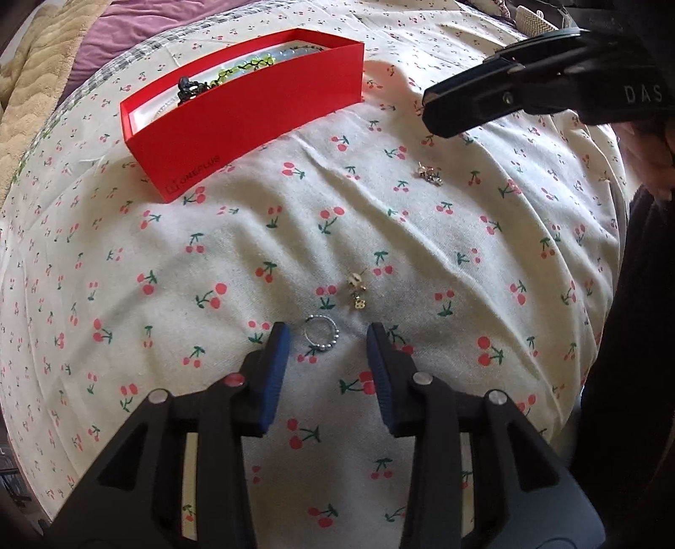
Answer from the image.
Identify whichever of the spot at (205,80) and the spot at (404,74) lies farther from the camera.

the spot at (404,74)

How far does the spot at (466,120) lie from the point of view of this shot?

8.1 cm

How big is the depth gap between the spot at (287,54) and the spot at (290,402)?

6.7 cm

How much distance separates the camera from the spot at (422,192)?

14.7 cm

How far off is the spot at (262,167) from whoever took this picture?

15.2 cm

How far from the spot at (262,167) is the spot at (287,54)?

11.9 cm

